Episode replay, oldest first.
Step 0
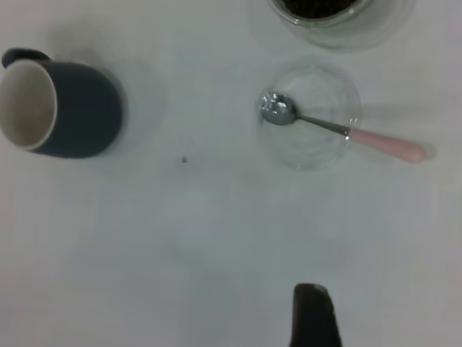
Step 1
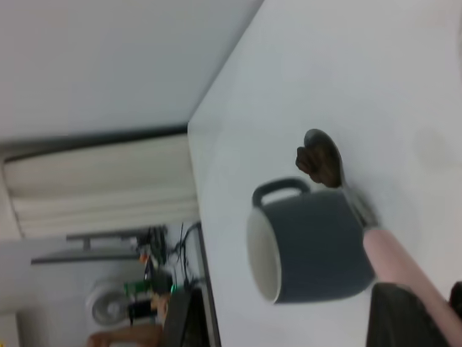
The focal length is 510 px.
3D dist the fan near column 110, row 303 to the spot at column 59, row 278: 29.7 cm
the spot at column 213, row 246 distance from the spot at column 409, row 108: 59.4 cm
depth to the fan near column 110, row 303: 270.2 cm
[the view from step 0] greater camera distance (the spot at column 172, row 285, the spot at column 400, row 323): The spot at column 172, row 285
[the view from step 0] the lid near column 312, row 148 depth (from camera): 42.8 cm
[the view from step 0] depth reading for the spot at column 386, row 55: 40.1 cm
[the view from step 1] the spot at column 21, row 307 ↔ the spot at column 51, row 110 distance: 217.9 cm
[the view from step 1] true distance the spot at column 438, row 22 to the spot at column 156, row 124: 68.0 cm
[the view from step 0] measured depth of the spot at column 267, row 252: 44.8 cm
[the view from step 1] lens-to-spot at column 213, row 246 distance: 89.3 cm
